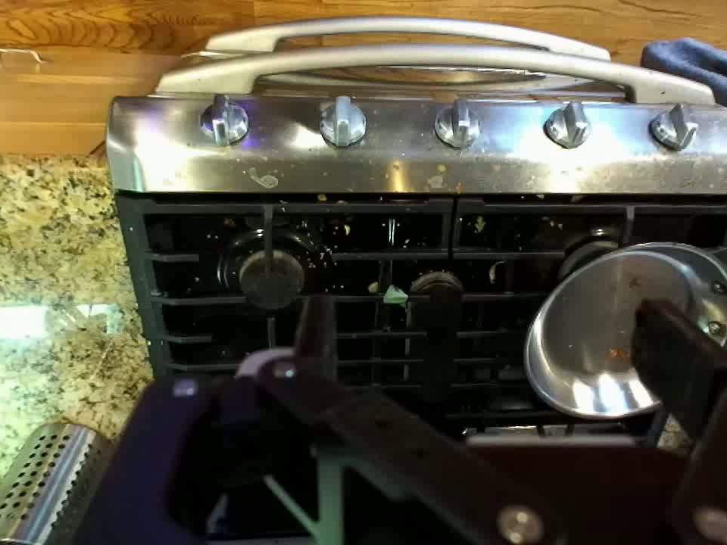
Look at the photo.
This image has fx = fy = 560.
(1) Point <63, 310> — depth (m)?
Solution: 0.711 m.
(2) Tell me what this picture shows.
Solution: It shows a gas stove with black grates, a row of metal knobs and a metal pan on the right, beside a speckled countertop, with dark gripper parts in the foreground.
(3) which is deeper point <352, 156> or the steel pan at <615, 332>
Solution: The steel pan at <615, 332>.
(4) Please tell me the depth of point <86, 79> as seen from the camera. Use m.
Solution: 0.747 m.
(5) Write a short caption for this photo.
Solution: A metal pan sits on a messy gas stove, seen past a dark gripper.
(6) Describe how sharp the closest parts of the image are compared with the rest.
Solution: The dark parts closest to the camera are blurry, while the scene behind them is fairly sharp.
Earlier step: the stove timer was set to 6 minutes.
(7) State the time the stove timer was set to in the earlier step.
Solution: 6 minutes
